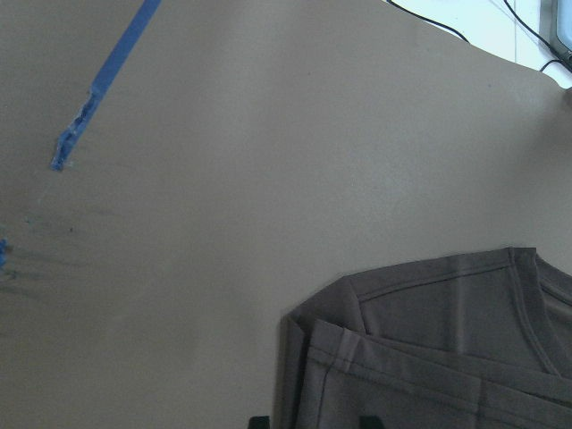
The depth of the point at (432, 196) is 11.9 in.
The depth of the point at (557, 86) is 15.5 in.
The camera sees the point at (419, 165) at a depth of 12.1 in.
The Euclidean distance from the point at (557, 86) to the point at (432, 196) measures 8.2 in.
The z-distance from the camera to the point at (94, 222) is 8.8 in.
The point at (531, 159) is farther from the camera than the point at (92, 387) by 6.0 in.
